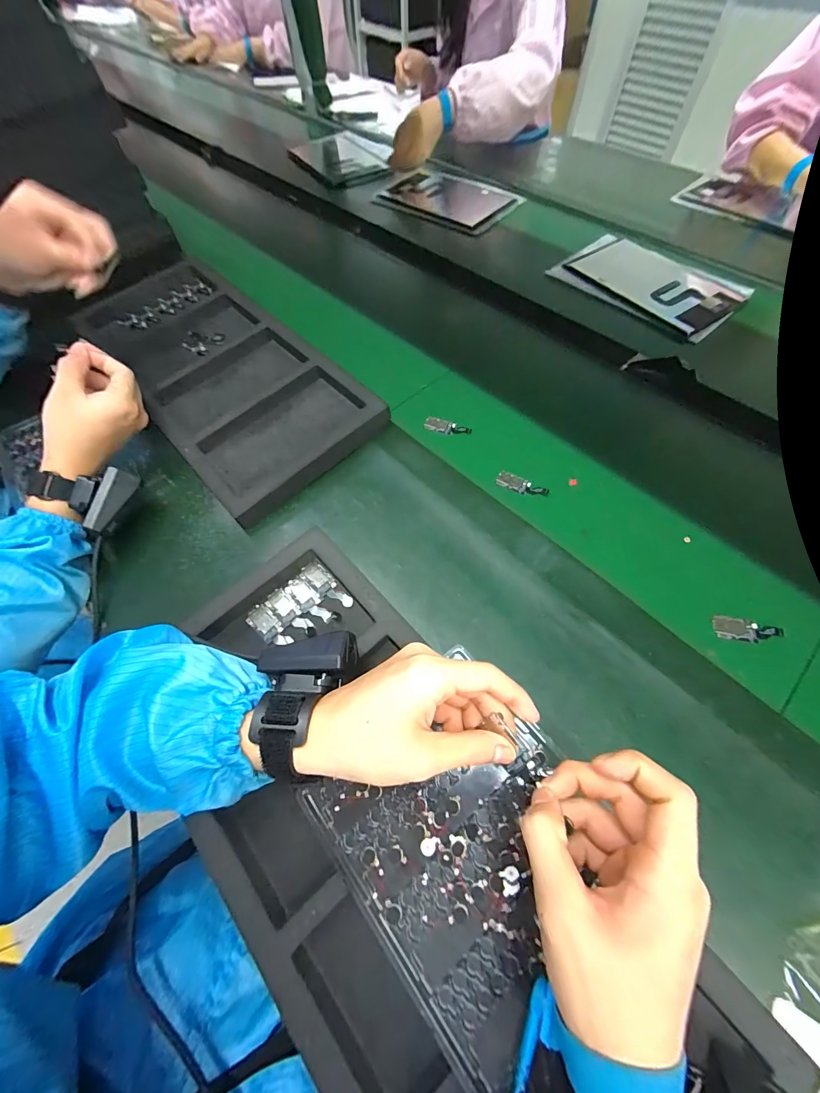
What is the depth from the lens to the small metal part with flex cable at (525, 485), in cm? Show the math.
Edges: (496, 476), (547, 495)
Physical span parallel to the image plane ≈ 6.3 cm
Apparent span = √((547 − 496)² + (495 − 476)²) = 54 px
Focal length ≈ 380 px
Distance = focal length × physical span ÷ apparent span = 380 × 6.3 ÷ 54 = 44.3 cm
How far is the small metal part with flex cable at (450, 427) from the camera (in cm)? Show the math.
Edges: (424, 421), (469, 434)
Physical span parallel to the image plane ≈ 6.1 cm
Apparent span = √((469 − 424)² + (434 − 421)²) = 47 px
Distance = focal length × physical span ÷ apparent span = 380 × 6.1 ÷ 47 = 49.3 cm
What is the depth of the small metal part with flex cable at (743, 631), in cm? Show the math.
Edges: (711, 622), (783, 636)
Physical span parallel to the image plane ≈ 6.9 cm
Apparent span = √((783 − 711)² + (636 − 622)²) = 73 px
Distance = focal length × physical span ÷ apparent span = 380 × 6.9 ÷ 73 = 35.9 cm
